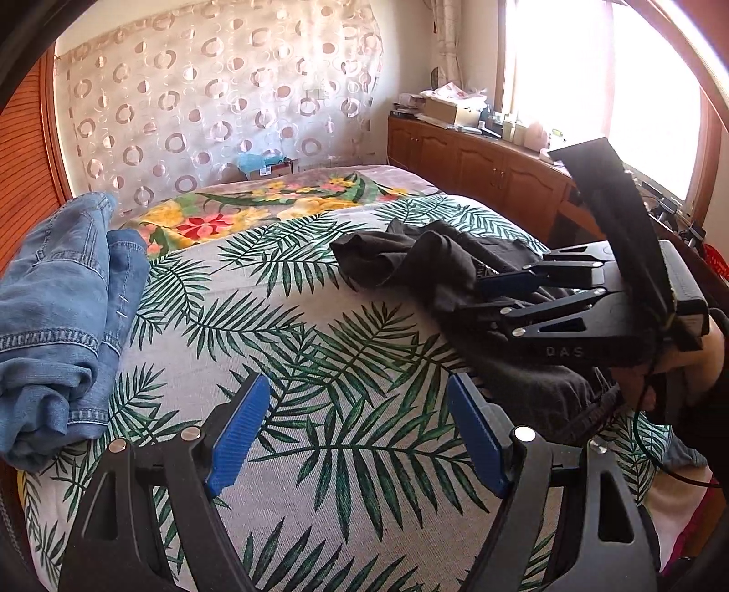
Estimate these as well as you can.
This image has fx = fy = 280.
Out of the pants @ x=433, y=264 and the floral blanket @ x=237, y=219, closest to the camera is the pants.
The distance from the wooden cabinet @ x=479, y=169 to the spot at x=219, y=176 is one hundred forty-eight centimetres.
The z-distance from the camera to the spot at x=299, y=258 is twenty-six centimetres.
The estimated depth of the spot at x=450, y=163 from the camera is one hundred thirty-six centimetres.
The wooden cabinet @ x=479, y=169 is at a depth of one hundred twenty-one centimetres.
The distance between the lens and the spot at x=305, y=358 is eighteen centimetres.
